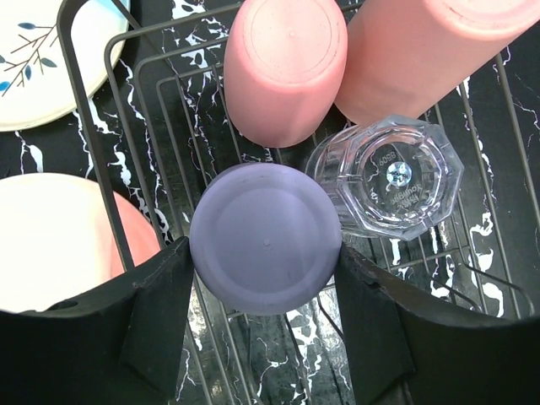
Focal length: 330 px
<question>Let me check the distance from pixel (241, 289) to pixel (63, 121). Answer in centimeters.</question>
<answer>24.1</answer>
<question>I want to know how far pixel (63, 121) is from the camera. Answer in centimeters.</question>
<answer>27.2</answer>
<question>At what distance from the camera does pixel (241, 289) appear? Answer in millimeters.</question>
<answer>126</answer>
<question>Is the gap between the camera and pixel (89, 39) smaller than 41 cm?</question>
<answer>yes</answer>
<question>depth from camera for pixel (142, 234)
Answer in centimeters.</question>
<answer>26.5</answer>
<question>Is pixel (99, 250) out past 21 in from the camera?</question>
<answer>no</answer>
